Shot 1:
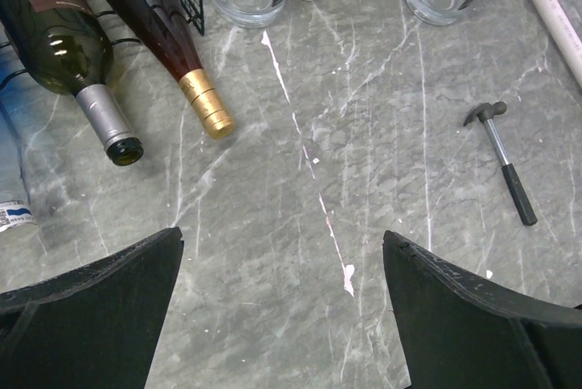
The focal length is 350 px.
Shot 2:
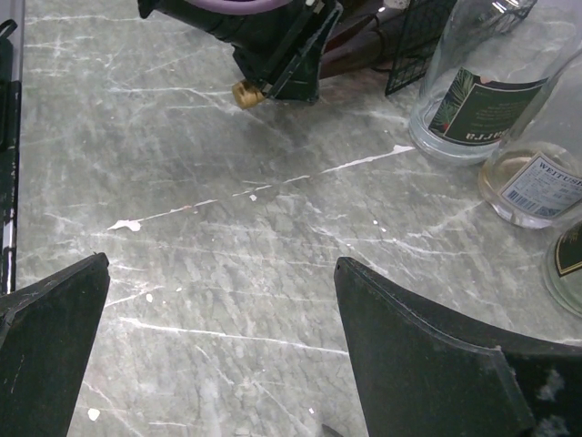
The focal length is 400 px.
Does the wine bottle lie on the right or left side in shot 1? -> left
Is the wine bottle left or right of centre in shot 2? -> right
